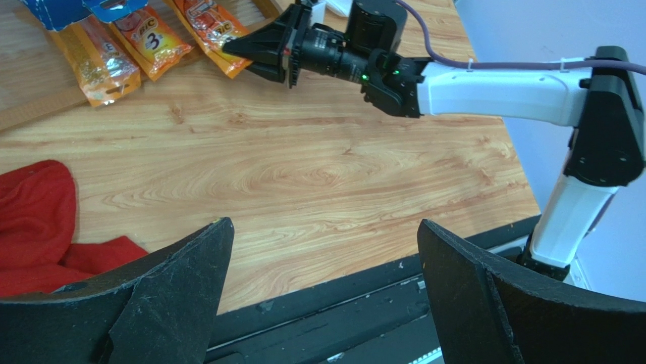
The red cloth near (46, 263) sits 13 inches from the gripper's fingertips.
